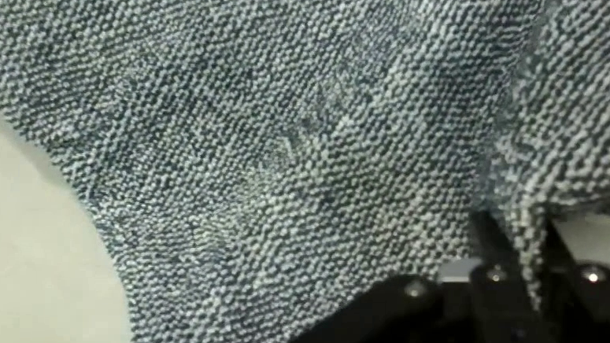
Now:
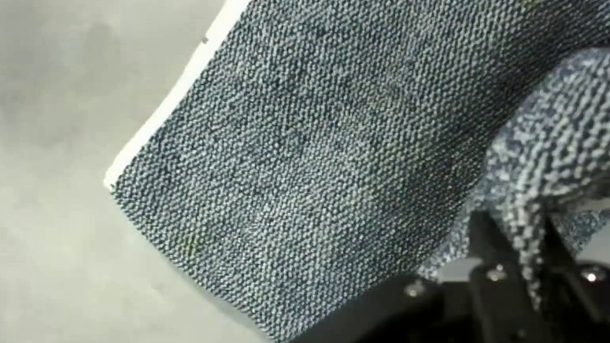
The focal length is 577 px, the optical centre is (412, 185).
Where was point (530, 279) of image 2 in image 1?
on the gripper
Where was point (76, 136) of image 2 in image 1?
out of view
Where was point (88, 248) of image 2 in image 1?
out of view
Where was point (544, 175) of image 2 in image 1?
moved
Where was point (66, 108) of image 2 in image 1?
out of view
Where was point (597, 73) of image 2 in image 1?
moved
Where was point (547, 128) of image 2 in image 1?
moved
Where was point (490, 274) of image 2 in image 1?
on the gripper
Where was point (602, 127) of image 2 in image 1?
moved
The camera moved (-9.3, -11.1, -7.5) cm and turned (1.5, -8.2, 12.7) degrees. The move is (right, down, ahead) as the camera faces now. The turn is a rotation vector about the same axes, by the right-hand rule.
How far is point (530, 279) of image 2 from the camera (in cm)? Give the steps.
Match in image 1: it moves with the camera, so can't triangulate
Estimated depth ~ 14.6 cm
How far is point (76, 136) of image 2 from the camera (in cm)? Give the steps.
Match in image 1: out of view, so can't triangulate
Estimated depth ~ 33.4 cm
